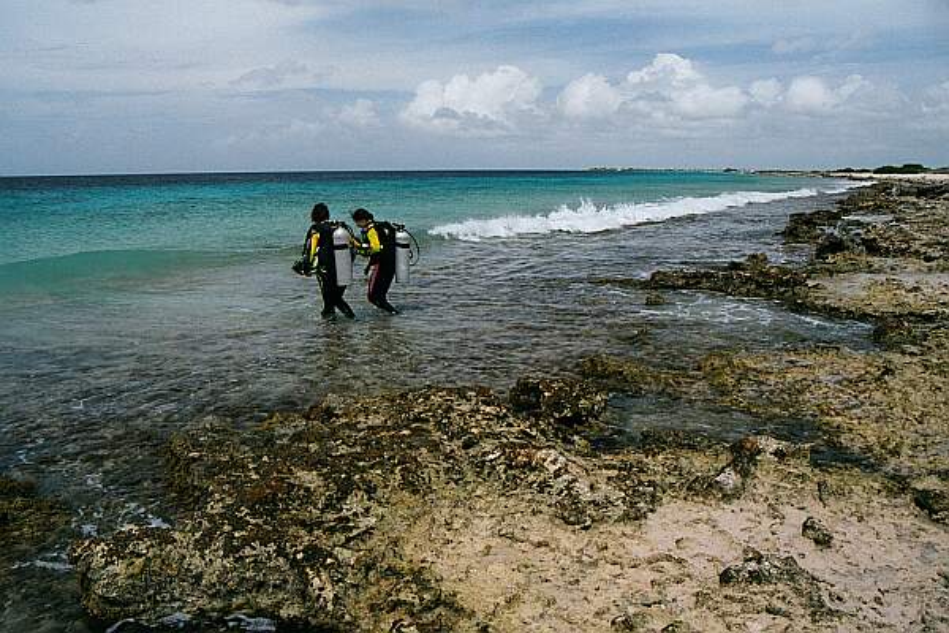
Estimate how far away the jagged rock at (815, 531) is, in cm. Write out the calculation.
Opposite edges: (802, 522), (833, 542)
Real size ~ 25.1 cm
Size in the image = sqrt((833 - 802)**2 + (542 - 522)**2) = 37 px
Focal length ~ 720 px
Depth = focal length * real size / size in the image = 720 * 25.1 / 37 = 488.4 cm
